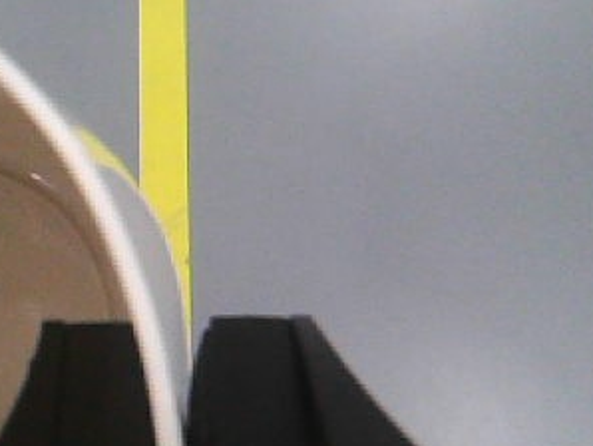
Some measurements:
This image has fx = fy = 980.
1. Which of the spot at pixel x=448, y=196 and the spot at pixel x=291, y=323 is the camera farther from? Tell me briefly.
The spot at pixel x=448, y=196 is the more distant one.
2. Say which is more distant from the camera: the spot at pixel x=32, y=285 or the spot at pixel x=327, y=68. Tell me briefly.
Probably the spot at pixel x=327, y=68.
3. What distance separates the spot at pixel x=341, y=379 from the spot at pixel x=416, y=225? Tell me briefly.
Best guess: 100.9 centimetres.
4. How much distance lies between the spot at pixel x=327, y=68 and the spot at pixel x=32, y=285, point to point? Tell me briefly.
Approximately 97.5 centimetres.
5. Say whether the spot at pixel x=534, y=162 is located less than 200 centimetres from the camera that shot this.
yes
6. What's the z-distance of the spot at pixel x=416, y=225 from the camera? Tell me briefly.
Around 110.2 centimetres.
